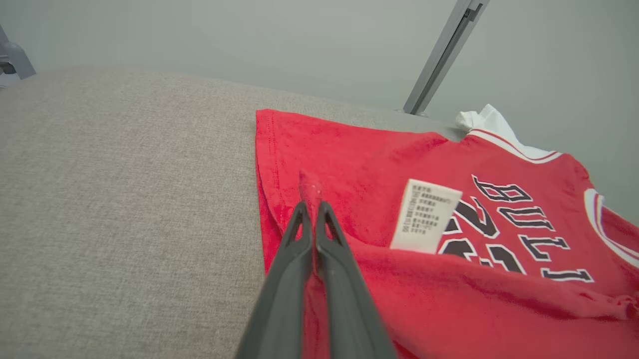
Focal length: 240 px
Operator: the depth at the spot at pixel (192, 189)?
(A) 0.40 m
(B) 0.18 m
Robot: (B)
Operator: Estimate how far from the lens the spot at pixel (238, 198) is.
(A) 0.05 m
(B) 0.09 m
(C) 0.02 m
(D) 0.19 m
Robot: (D)
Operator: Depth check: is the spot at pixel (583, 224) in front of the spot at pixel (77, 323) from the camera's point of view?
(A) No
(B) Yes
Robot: (A)
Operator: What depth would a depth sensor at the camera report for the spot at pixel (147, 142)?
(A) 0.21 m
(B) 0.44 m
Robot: (A)
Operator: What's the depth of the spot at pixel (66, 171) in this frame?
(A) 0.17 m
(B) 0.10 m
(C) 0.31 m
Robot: (A)
